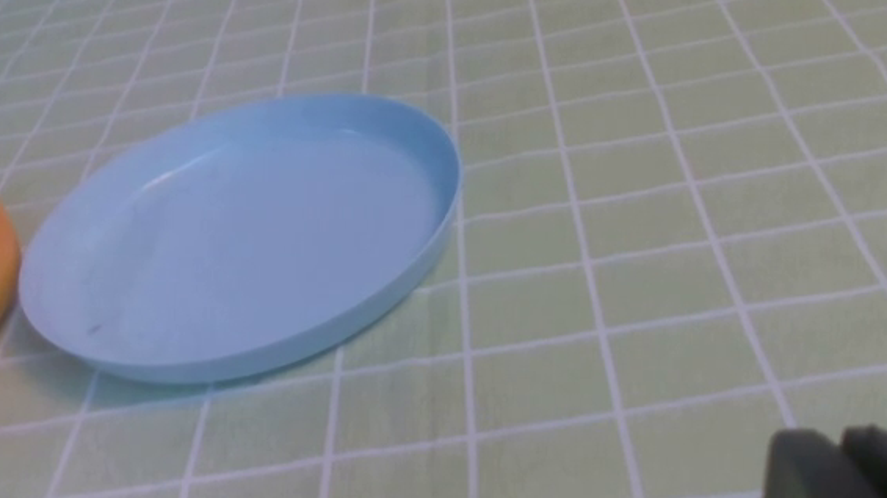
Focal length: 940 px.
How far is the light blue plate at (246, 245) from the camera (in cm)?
37.0
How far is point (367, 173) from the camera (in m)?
0.425
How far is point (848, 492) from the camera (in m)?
0.097
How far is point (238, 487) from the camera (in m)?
0.300
